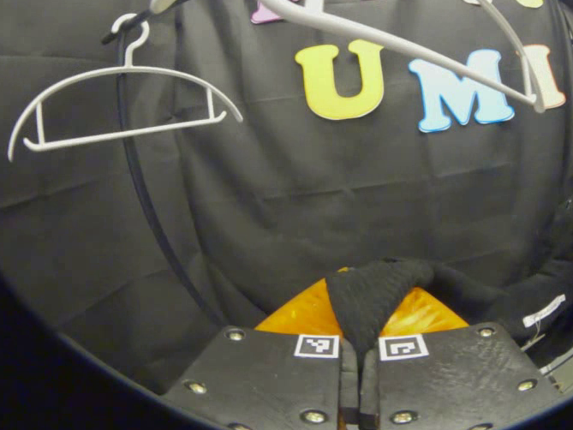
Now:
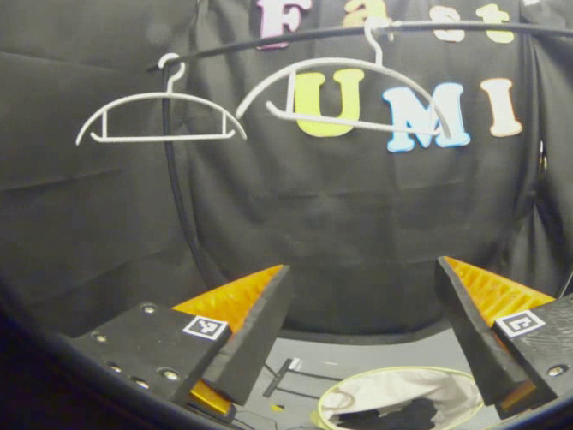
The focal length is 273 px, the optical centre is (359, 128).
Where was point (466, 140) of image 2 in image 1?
[510, 113]
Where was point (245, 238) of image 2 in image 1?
[257, 248]
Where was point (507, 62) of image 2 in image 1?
[540, 28]
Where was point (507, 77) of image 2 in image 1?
[543, 43]
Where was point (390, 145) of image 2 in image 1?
[423, 124]
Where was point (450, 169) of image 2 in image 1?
[493, 149]
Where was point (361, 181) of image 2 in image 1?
[394, 170]
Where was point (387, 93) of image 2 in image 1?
[414, 64]
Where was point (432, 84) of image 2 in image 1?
[463, 52]
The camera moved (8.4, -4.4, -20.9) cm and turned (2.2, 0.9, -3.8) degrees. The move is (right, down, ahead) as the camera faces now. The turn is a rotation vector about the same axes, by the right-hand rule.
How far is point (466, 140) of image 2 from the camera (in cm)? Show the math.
In image 1: (510, 113)
Lens distortion: too large to triangulate
Depth by eye ≈ 119.9 cm
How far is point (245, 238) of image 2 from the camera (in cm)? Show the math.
In image 1: (257, 248)
Lens distortion: too large to triangulate
Depth by eye ≈ 105.4 cm
